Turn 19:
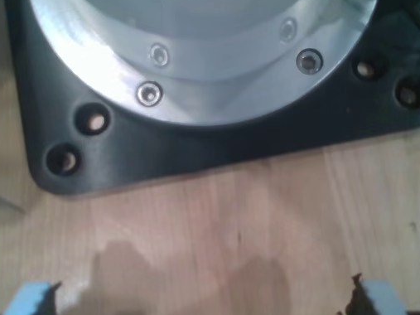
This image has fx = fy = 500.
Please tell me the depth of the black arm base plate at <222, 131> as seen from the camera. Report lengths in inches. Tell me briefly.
Estimated at 6.5 inches.
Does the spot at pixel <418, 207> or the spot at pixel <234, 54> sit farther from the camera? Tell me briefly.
It would be the spot at pixel <418, 207>.
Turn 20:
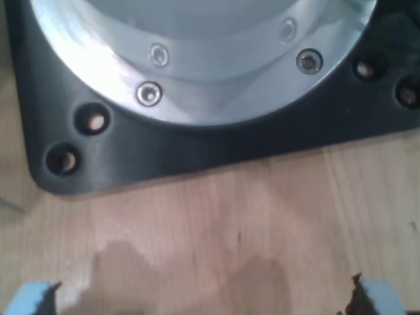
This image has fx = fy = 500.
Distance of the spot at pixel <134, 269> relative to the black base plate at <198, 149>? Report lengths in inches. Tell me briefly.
It comes to 1.9 inches.
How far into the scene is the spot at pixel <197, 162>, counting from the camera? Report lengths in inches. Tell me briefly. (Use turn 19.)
About 6.9 inches.
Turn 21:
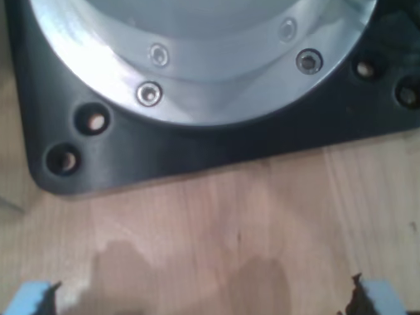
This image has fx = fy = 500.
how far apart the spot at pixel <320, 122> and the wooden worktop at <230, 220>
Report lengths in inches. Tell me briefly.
Roughly 1.8 inches.
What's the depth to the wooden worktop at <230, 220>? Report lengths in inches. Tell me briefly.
Maybe 6.9 inches.
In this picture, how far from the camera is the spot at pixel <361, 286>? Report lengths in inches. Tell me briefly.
4.8 inches from the camera.
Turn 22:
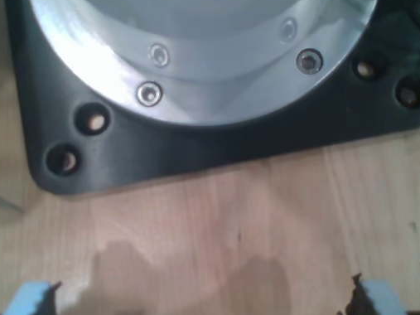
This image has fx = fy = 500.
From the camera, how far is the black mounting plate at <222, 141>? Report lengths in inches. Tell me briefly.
Roughly 6.5 inches from the viewpoint.
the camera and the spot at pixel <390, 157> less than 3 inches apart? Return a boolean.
false
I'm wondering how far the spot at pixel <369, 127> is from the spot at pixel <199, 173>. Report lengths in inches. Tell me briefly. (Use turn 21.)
roughly 2.4 inches
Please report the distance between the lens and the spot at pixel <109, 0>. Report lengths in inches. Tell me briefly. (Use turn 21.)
Around 3.8 inches.
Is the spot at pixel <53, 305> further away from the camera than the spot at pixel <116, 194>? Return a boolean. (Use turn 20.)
false
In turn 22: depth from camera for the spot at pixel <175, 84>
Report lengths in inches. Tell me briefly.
The spot at pixel <175, 84> sits about 5.9 inches away.
